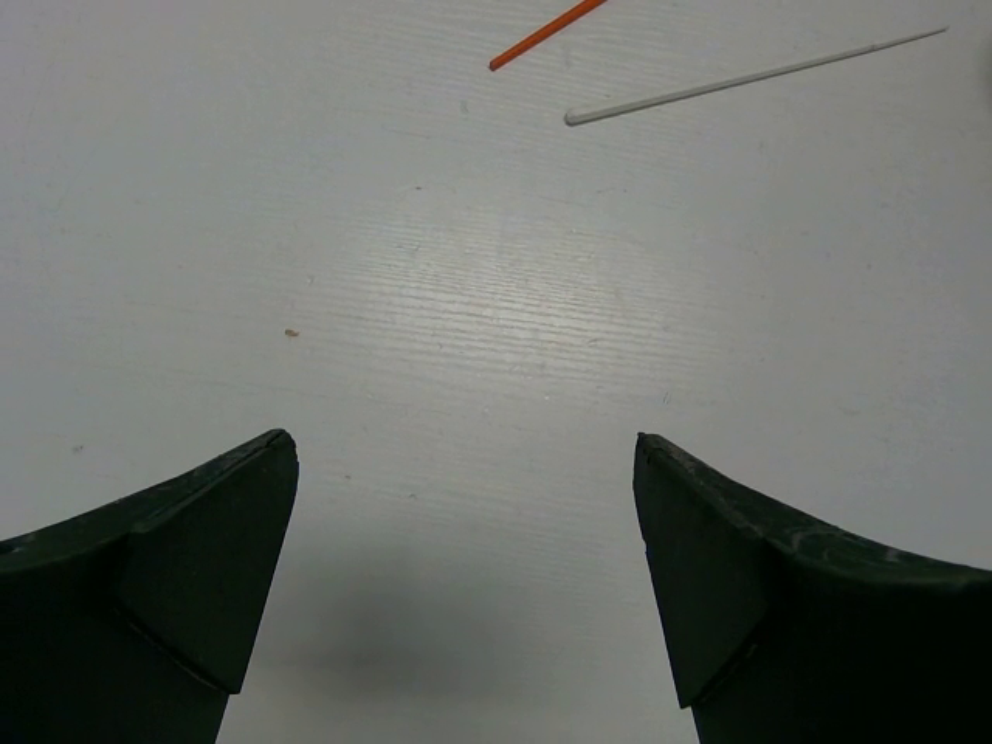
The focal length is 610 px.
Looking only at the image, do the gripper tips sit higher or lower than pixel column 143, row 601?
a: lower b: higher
b
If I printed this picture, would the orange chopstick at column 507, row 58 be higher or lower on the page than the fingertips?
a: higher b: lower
a
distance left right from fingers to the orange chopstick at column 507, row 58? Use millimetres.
16 millimeters right.
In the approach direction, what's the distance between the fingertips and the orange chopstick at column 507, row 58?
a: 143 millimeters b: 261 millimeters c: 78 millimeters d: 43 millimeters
b
